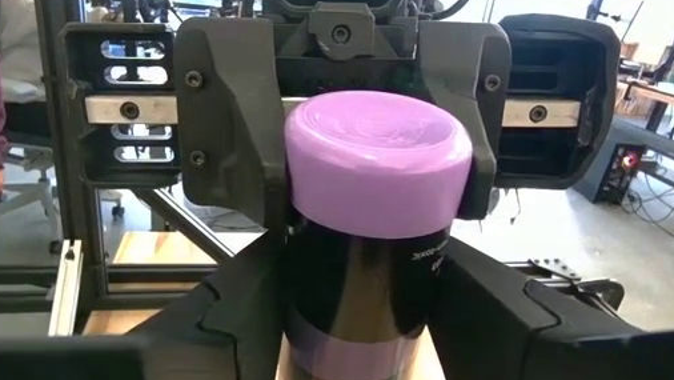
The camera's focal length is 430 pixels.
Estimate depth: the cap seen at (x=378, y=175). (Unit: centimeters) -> ~6.9 cm
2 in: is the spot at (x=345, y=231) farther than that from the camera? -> yes
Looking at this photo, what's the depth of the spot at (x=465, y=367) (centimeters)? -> ~8.2 cm
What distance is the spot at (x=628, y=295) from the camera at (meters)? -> ~2.246 m
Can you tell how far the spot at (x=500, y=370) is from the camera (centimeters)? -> ~7.1 cm
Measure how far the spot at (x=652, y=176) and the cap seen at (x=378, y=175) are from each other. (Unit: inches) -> ~159.3 in
